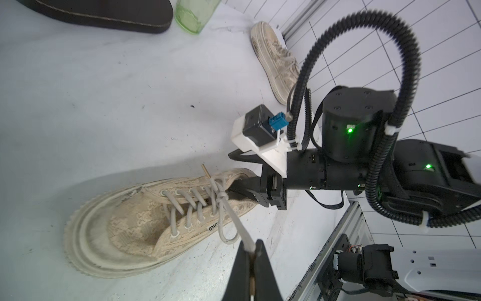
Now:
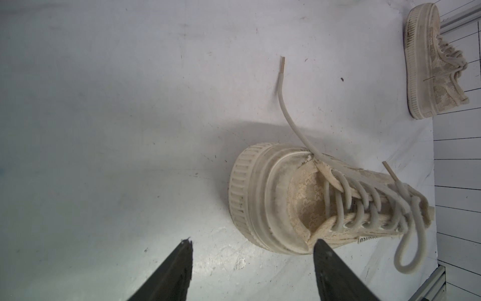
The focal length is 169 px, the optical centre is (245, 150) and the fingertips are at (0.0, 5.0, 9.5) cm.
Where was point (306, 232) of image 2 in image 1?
[146, 248]
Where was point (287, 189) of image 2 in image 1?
[107, 227]
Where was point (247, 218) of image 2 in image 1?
[76, 264]
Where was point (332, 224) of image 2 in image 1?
[169, 232]
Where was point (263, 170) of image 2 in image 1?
[76, 224]
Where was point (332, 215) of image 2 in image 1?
[168, 226]
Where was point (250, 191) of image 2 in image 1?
[67, 244]
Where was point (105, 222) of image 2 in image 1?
out of view
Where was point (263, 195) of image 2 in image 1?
[79, 242]
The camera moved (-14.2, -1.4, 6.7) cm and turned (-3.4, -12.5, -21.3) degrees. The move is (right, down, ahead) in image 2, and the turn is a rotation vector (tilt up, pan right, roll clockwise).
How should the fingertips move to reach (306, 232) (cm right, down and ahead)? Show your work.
In image 1: (146, 248)
Lens distortion: small
Without the rotation = (146, 248) rotated by (3.4, 12.5, 21.3) degrees = (169, 195)
Disparity in x = 169 − 306 = -137 px
Pixels from centre = 169 − 245 = -76 px
Depth = (focal length × move right − pixels from centre × move ahead) / disparity = (169 × (-14.2) − (-76) × 6.7) / (-137) = (-2399.8 − (-509.2)) / (-137) = -1890.6 / (-137) = 13.8 cm
Right of the camera ≈ 5.0 cm
Down from the camera ≈ 6.3 cm
From the fingertips = (right, down, depth) − fingertips = (5.0, 6.3, 13.8) − (0.0, 5.0, 9.5) = (5.0, 1.3, 4.3) cm
If I closed now, would that point be between the fingertips? no
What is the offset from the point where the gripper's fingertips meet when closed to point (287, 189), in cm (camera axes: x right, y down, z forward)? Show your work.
In image 1: (107, 227)
Lens distortion: small
Without the rotation = (107, 227) rotated by (3.4, 12.5, 21.3) degrees = (148, 165)
Disparity in x = 148 − 287 = -139 px
Pixels from centre = 148 − 245 = -97 px
Depth = (focal length × move right − pixels from centre × move ahead) / disparity = (169 × (-14.2) − (-97) × 6.7) / (-139) = (-2399.8 − (-649.9)) / (-139) = -1749.9 / (-139) = 12.6 cm
Right of the camera ≈ 3.1 cm
Down from the camera ≈ 2.7 cm
From the fingertips = (right, down, depth) − fingertips = (3.1, 2.7, 12.6) − (0.0, 5.0, 9.5) = (3.1, -2.3, 3.1) cm
If I closed now, would that point be between the fingertips? no
